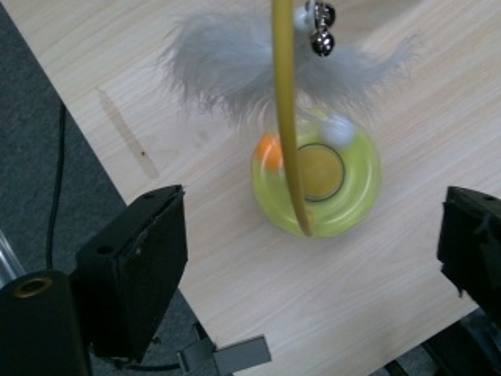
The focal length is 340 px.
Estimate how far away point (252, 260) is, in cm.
27.9
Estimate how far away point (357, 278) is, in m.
0.276
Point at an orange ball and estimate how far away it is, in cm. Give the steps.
Position in the image: (268, 149)
Edges: (269, 133), (269, 168)
Apparent size = 168 − 133 = 35 px
True size ≈ 2.3 cm
Distance from the camera = focal length × true size / apparent size = 340 × 2.3 / 35 = 22.3 cm
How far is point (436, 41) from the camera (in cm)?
27.3
